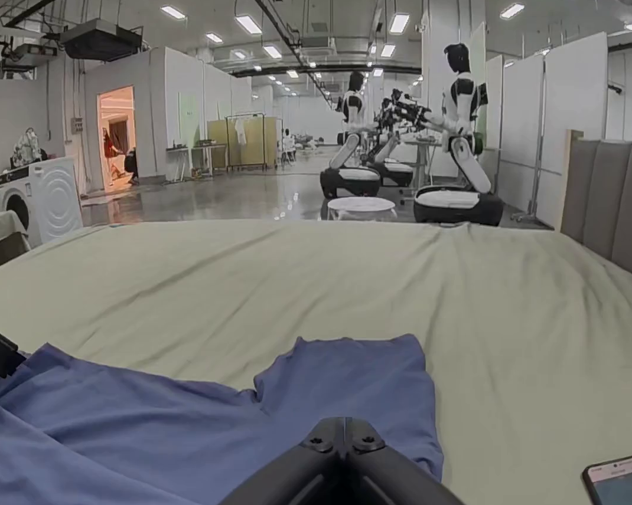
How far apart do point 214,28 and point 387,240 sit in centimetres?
896.3

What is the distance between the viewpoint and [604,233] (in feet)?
2.36

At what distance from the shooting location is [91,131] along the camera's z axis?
6559mm

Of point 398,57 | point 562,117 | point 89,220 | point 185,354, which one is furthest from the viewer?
point 398,57

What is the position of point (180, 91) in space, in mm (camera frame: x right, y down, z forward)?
(-3106, -3657, 6728)

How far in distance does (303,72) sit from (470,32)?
4.00 meters

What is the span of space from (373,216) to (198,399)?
3.759ft

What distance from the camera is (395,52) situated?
23.478 feet

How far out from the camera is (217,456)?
0.861ft

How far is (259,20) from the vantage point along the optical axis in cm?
682.8

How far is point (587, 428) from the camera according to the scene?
24.3 cm

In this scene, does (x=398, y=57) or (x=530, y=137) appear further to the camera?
(x=398, y=57)

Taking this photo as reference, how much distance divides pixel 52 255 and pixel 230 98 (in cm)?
776.9

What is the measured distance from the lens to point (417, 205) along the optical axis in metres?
2.54

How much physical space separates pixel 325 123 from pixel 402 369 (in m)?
7.85

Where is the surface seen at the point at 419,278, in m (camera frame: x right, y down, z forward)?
(0.205, 0.051, 0.640)

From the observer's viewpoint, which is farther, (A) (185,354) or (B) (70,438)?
(A) (185,354)

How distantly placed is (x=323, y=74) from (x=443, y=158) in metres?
4.46

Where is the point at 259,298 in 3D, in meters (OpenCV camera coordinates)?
(-0.100, 0.080, 0.575)

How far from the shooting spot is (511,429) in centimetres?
26.7

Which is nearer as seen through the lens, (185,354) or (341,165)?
(185,354)

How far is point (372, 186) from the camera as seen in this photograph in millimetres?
3844

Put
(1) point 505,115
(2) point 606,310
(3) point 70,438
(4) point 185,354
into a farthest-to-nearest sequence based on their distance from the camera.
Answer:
1. (1) point 505,115
2. (2) point 606,310
3. (4) point 185,354
4. (3) point 70,438
